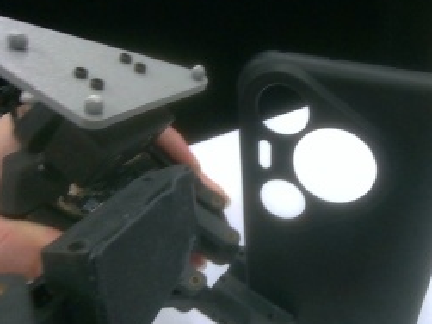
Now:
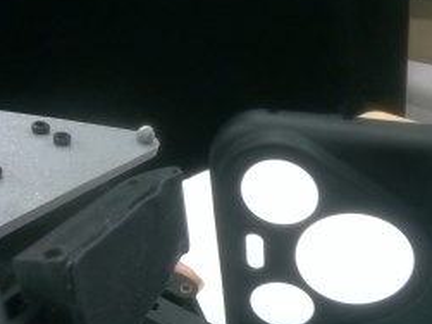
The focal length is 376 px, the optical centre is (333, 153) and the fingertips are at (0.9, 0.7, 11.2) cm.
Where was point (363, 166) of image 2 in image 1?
[342, 94]
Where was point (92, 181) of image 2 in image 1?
[160, 100]
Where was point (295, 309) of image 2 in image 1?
[292, 203]
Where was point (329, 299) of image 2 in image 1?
[316, 196]
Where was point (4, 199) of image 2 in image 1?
[106, 102]
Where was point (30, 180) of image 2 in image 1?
[121, 92]
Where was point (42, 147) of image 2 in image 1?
[127, 71]
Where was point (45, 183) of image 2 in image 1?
[131, 96]
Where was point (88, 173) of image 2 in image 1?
[158, 94]
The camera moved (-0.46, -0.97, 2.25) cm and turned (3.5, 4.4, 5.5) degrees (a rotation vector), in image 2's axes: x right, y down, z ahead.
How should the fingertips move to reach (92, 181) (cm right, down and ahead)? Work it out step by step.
In image 1: (160, 100)
Lens distortion: small
Corrected for the turn = (160, 100) rotated by (-3.5, -4.4, -5.5) degrees = (121, 140)
Disparity in y = 140 - 181 = -41 px
Pixels from centre = 140 - 153 = -13 px
Depth = (focal length * move down - pixels from centre * move ahead) / disparity = (376 * (-0.97) - (-13) * 2.25) / (-41) = (-364.72 - (-29.25)) / (-41) = -335.47 / (-41) = 8.2 cm
Right of the camera = (x - centre x) * depth / focal length = (92 - 333) * 8.2 / 376 = -5.3 cm
Down from the camera = (y - centre y) * depth / focal length = (181 - 153) * 8.2 / 376 = 0.6 cm
Offset = (right, down, depth) - fingertips = (-5.3, 0.6, 8.2) - (0.9, 0.7, 11.2) = (-6.2, -0.1, -3.0) cm
Would the fingertips close on that exact spot? no
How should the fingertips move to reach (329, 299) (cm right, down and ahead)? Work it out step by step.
In image 1: (316, 196)
Lens distortion: small
Corrected for the turn = (316, 196) rotated by (-3.5, -4.4, -5.5) degrees = (292, 223)
Disparity in y = 223 - 299 = -76 px
Pixels from centre = 223 - 153 = 70 px
Depth = (focal length * move down - pixels from centre * move ahead) / disparity = (376 * (-0.97) - 70 * 2.25) / (-76) = (-364.72 - 157.5) / (-76) = -522.22 / (-76) = 6.9 cm
Right of the camera = (x - centre x) * depth / focal length = (329 - 333) * 6.9 / 376 = -0.1 cm
Down from the camera = (y - centre y) * depth / focal length = (299 - 153) * 6.9 / 376 = 2.7 cm
Offset = (right, down, depth) - fingertips = (-0.1, 2.7, 6.9) - (0.9, 0.7, 11.2) = (-1.0, 2.0, -4.3) cm
Would the fingertips close on that exact spot? maybe
